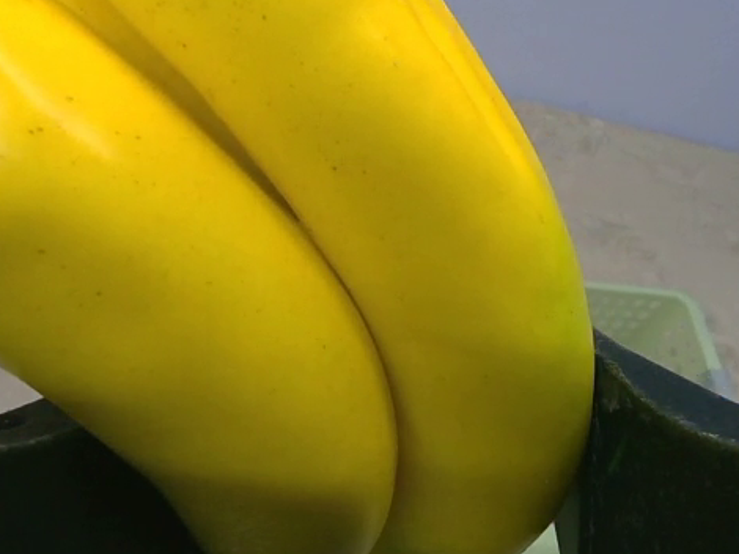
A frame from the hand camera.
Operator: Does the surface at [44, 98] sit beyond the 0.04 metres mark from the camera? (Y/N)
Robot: Y
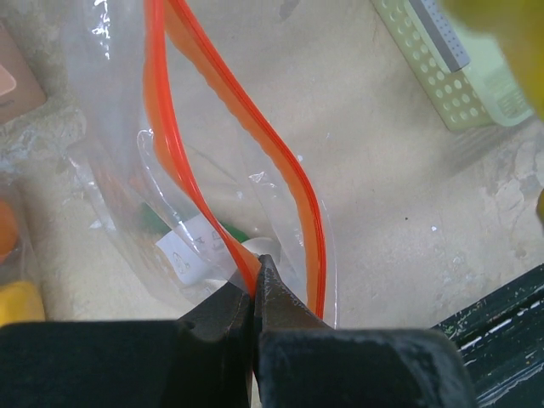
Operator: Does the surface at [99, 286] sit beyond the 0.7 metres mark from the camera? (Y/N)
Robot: N
